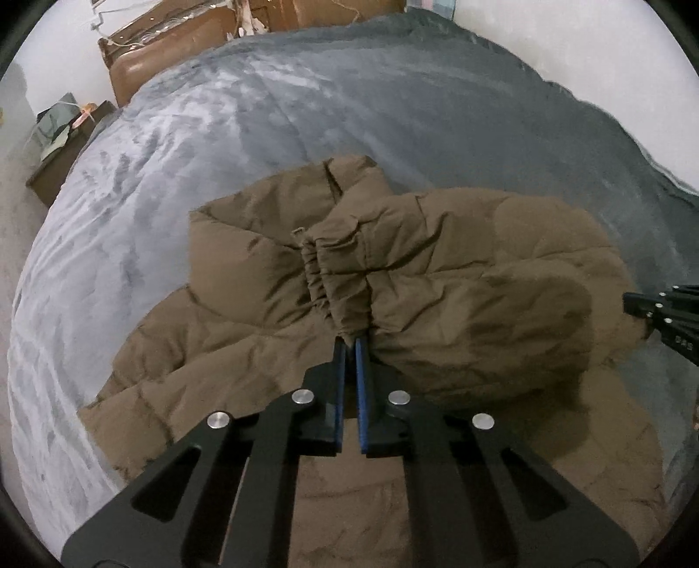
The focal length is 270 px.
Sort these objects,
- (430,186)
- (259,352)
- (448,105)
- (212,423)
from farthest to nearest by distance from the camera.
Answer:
(448,105), (430,186), (259,352), (212,423)

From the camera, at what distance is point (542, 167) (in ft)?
1.21

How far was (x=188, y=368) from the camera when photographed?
0.17 m

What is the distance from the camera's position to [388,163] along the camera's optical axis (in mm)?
379

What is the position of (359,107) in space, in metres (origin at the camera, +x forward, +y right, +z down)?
(0.470, 0.019, -0.358)

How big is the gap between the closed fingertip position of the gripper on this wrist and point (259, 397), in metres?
0.07

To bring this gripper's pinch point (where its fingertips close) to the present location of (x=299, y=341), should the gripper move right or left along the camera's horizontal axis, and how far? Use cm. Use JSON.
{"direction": "left", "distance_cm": 3.3}

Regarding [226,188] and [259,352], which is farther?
[226,188]

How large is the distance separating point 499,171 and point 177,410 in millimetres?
508

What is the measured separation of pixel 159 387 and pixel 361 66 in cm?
86.3

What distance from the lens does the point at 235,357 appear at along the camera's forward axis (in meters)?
0.17

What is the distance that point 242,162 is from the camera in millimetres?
402

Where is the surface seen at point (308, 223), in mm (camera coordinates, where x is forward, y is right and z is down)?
(259, -41, -58)

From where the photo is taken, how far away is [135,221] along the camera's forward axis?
347mm

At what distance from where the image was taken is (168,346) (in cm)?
19.8

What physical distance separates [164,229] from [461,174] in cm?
45.4

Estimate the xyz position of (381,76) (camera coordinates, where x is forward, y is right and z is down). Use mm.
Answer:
(556, 83, -542)

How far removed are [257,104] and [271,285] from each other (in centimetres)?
55.9

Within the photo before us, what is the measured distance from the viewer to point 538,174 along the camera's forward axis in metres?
0.36

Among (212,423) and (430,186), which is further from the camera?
(430,186)

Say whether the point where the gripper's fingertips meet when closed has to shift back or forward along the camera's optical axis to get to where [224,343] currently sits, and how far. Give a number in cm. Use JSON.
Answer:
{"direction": "forward", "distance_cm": 7.3}

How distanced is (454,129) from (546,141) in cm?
23.0

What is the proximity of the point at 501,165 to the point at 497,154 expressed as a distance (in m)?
0.03

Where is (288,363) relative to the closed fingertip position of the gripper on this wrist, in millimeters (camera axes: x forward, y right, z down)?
(38, -40, 18)

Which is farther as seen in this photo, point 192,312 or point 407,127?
point 407,127

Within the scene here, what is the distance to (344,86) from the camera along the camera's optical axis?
534 mm

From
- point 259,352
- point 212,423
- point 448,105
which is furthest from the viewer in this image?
point 448,105
